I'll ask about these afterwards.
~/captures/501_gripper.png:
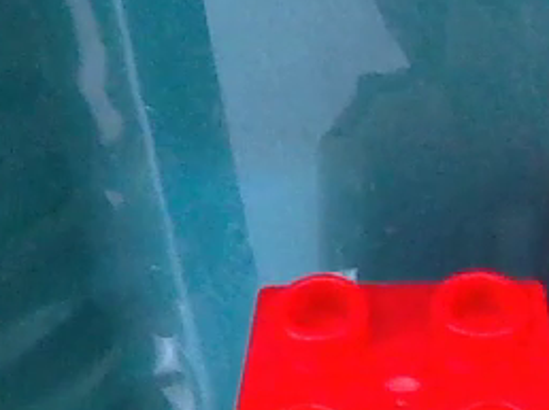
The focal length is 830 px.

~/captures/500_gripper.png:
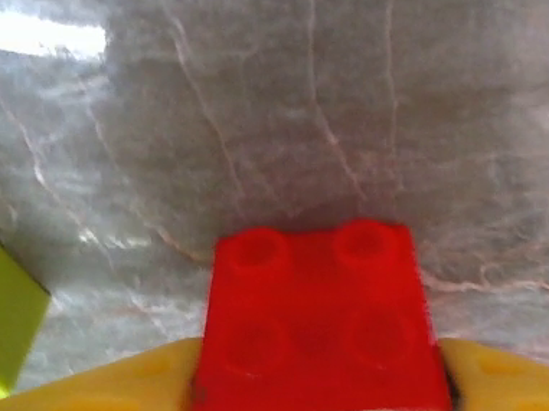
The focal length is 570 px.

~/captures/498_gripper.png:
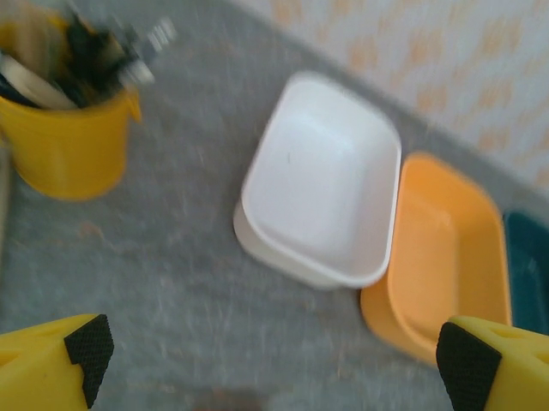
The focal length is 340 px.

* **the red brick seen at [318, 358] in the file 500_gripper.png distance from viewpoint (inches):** 3.0
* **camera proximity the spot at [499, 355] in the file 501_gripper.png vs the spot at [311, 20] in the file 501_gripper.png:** spot at [499, 355] in the file 501_gripper.png
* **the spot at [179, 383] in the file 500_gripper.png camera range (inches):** 3.0
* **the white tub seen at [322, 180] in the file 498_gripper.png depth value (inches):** 17.0
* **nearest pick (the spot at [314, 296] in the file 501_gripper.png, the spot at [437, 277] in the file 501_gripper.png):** spot at [314, 296] in the file 501_gripper.png
